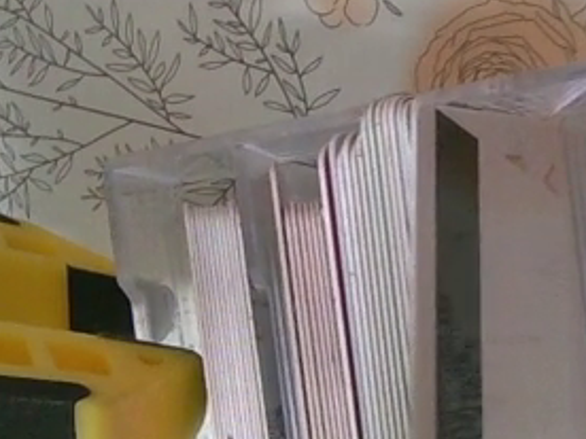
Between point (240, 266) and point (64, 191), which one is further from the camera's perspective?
point (64, 191)

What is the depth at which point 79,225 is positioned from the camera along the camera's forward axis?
0.227m

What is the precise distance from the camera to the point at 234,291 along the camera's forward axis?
14.4 cm

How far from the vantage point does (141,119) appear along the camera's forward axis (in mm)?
216

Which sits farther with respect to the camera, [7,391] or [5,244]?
[5,244]

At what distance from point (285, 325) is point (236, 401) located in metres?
0.017

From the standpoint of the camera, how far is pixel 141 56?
0.707 feet

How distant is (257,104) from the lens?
201 mm

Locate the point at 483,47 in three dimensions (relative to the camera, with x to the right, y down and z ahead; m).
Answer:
(0.041, -0.037, 0.174)

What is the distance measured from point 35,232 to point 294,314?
81 mm

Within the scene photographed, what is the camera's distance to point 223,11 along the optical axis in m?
0.204

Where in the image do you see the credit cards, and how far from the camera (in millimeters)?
(357, 325), 122 millimeters

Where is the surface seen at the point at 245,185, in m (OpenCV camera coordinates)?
(-0.008, -0.006, 0.142)

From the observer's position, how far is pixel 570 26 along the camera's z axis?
0.165 meters

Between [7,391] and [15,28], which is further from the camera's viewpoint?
[15,28]

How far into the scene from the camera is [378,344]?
118mm

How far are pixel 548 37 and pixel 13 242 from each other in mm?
119

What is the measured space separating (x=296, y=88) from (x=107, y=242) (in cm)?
6.6
